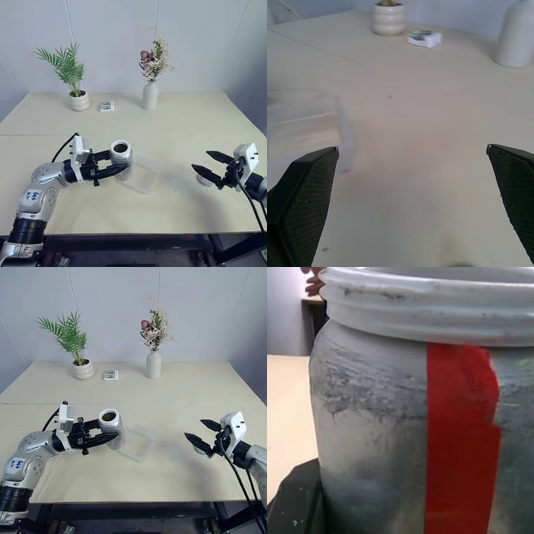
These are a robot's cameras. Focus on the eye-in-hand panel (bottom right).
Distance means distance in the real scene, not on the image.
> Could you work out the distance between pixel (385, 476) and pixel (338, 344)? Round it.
The distance is about 2 cm.
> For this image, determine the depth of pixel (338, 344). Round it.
That's 6 cm.
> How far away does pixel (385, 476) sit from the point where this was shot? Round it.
Maybe 6 cm.
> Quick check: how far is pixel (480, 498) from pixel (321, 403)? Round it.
3 cm or so.
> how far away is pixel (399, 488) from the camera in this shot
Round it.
Roughly 6 cm from the viewpoint.
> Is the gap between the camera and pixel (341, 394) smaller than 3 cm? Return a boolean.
false
